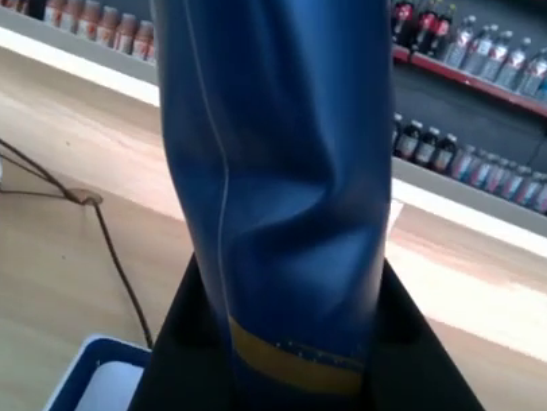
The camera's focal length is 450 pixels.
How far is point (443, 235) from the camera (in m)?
0.579
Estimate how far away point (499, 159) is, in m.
1.835
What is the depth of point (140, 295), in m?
0.459
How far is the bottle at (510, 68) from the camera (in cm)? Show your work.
Real span ≈ 21.5 cm
Edges: (502, 86), (527, 38)
Apparent span = √((527 - 502)² + (86 - 38)²) = 54 px
Distance = focal length × real span / apparent span = 450 × 21.5 / 54 = 179.2 cm
